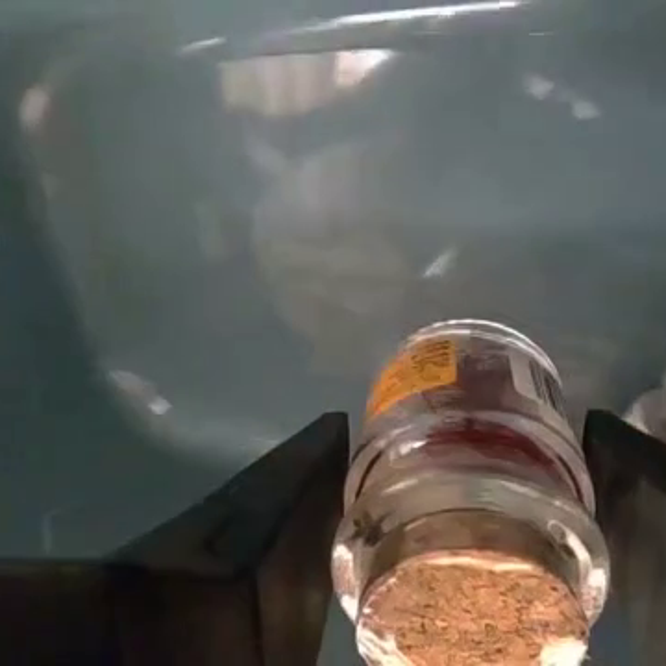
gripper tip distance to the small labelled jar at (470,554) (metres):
0.043
